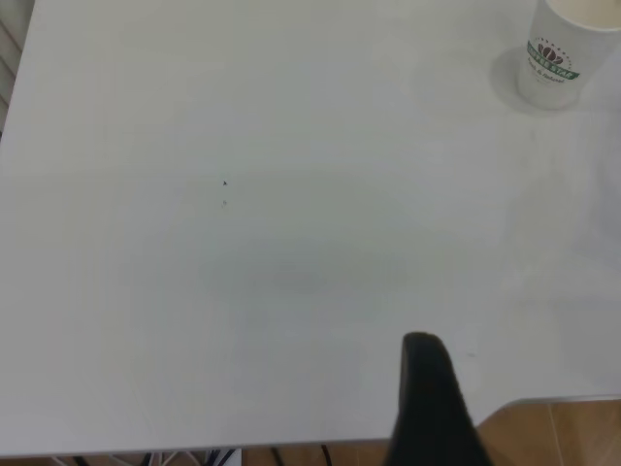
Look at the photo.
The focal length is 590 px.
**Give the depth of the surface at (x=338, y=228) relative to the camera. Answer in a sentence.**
The surface at (x=338, y=228) appears at a camera distance of 53.4 cm.

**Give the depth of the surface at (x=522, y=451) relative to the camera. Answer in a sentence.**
The surface at (x=522, y=451) appears at a camera distance of 137.7 cm.

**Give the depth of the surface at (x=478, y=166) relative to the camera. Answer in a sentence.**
The surface at (x=478, y=166) appears at a camera distance of 56.2 cm.

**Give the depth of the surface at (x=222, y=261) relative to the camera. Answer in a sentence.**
The surface at (x=222, y=261) appears at a camera distance of 52.0 cm.

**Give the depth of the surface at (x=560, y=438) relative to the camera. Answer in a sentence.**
The surface at (x=560, y=438) appears at a camera distance of 139.1 cm.

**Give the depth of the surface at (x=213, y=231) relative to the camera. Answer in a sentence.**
The surface at (x=213, y=231) appears at a camera distance of 53.3 cm.

